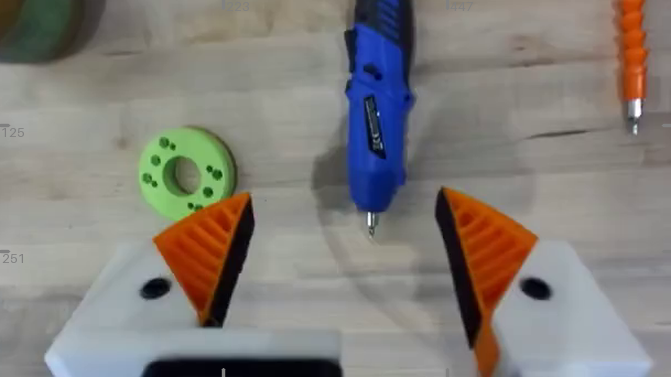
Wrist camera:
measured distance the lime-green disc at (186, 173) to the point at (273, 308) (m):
0.158
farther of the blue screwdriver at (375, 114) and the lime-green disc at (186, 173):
lime-green disc
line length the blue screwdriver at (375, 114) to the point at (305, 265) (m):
0.164
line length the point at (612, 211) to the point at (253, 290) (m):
0.336
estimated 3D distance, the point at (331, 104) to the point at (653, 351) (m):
0.367
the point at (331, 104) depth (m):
0.366
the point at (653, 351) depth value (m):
0.367
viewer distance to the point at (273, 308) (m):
0.404
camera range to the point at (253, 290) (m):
0.403
